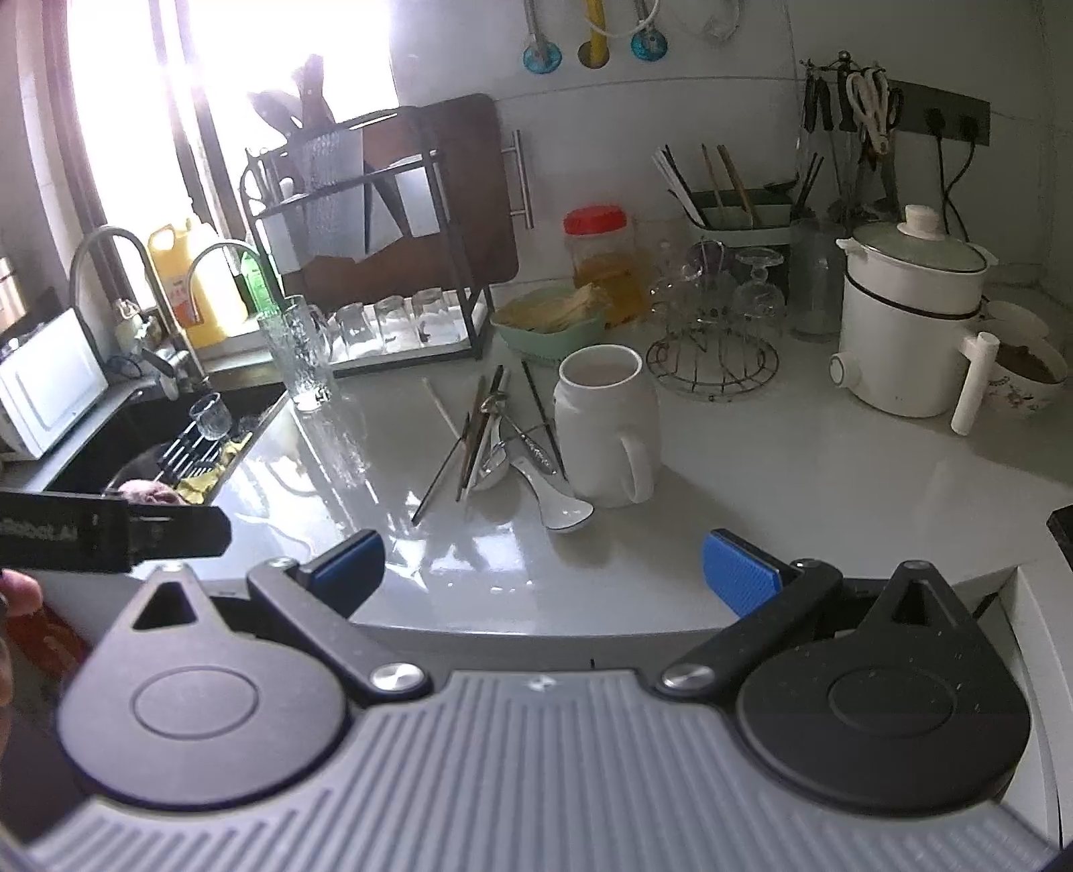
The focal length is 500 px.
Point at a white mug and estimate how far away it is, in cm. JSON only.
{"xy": [607, 422], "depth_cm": 36.8}
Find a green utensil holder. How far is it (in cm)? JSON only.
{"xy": [738, 214], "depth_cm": 61.1}
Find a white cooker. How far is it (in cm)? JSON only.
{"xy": [905, 329], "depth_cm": 38.2}
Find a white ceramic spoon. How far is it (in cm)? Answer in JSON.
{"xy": [556, 506], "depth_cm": 42.5}
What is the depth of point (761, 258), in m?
0.51
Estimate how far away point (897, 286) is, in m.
0.37
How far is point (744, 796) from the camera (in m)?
0.03
